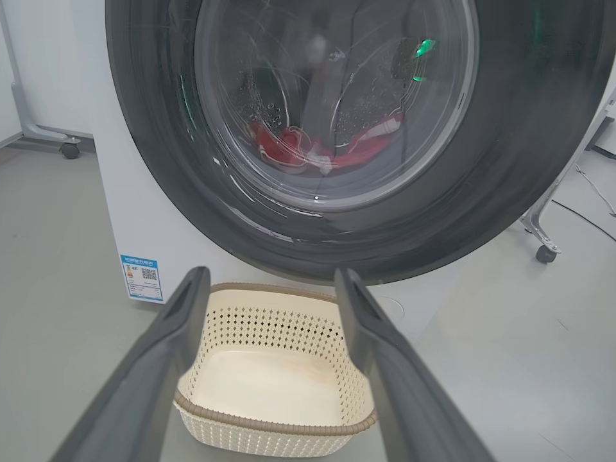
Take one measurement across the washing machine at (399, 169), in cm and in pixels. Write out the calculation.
Actual span ≈ 49.3 cm
Edges: (101, 169), (561, 169)
Apparent span = 561 − 101 = 460 px
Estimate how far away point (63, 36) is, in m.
0.737
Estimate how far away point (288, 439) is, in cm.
34.6
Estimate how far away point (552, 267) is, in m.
0.863
